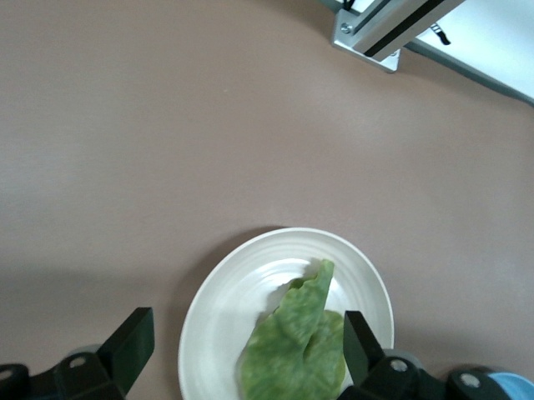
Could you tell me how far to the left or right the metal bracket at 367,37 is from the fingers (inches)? 4.2 in to the right.
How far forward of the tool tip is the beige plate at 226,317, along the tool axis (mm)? 104 mm.
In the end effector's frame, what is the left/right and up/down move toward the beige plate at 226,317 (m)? 0.026 m to the left / 0.043 m down.
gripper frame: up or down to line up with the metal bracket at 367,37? Up.
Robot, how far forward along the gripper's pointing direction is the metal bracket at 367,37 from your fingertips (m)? 0.171 m.
